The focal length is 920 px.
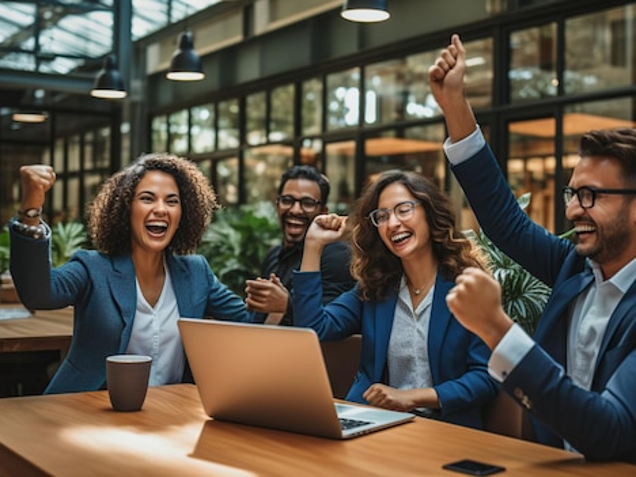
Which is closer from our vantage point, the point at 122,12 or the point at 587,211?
the point at 587,211

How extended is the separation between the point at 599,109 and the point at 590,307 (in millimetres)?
5576

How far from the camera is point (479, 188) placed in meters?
2.39

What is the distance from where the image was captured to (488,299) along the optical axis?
1.65 metres

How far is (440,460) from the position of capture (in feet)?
5.54

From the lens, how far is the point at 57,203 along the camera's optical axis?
14248mm

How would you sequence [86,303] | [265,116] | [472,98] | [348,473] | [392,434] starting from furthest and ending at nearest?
1. [265,116]
2. [472,98]
3. [86,303]
4. [392,434]
5. [348,473]

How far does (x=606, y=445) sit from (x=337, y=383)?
4.38ft

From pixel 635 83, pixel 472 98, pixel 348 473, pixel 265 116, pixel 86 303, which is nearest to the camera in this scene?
pixel 348 473

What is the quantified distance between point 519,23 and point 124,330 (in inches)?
239

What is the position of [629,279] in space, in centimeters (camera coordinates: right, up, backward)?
(69, -9, -200)

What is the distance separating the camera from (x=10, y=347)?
12.6ft

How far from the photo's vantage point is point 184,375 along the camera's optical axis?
2.93m

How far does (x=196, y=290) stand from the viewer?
9.90 feet

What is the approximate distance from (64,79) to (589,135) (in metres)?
11.4

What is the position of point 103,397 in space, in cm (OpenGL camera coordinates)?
(-56, -42, -241)

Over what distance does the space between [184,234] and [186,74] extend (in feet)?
13.9

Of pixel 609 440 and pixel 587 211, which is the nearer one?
pixel 609 440

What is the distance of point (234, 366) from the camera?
1.95 meters

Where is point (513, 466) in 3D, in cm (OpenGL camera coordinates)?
(35, -41, -163)

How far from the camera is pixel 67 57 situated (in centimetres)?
1258

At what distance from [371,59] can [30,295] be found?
25.0ft
